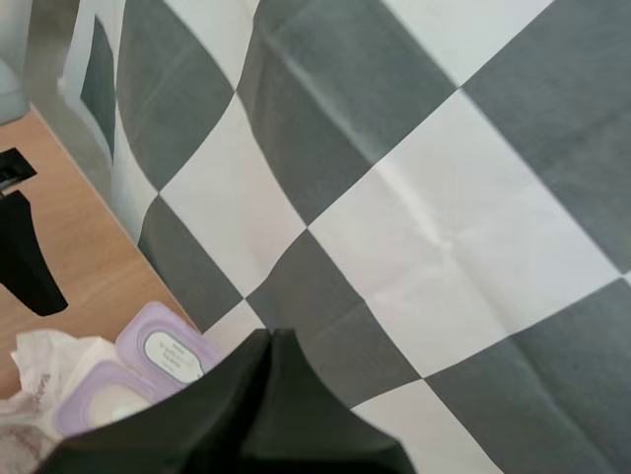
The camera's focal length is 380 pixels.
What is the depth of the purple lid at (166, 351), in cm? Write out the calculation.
True size ≈ 6.5 cm
Opposite edges: (146, 377), (187, 325)
Size in the image = √((187 − 146)² + (377 − 325)²) = 66 px
Depth = focal length × true size / size in the image = 380 × 6.5 / 66 = 37.4 cm
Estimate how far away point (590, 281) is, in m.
0.24
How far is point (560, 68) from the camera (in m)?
0.22
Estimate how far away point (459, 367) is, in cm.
29.1
